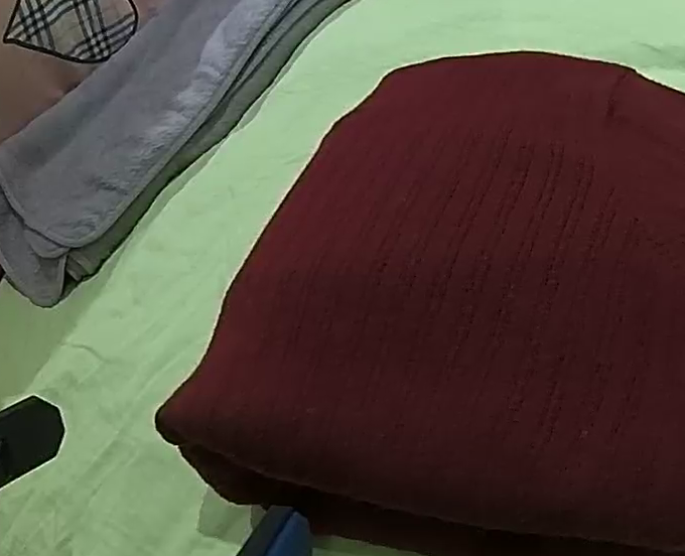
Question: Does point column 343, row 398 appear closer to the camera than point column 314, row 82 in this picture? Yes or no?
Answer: yes

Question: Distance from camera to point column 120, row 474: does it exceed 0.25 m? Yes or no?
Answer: yes

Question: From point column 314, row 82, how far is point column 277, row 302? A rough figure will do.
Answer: The segment joining point column 314, row 82 and point column 277, row 302 has a length of 0.35 m.

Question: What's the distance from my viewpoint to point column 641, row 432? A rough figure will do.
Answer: The distance from the camera to point column 641, row 432 is 0.16 m.

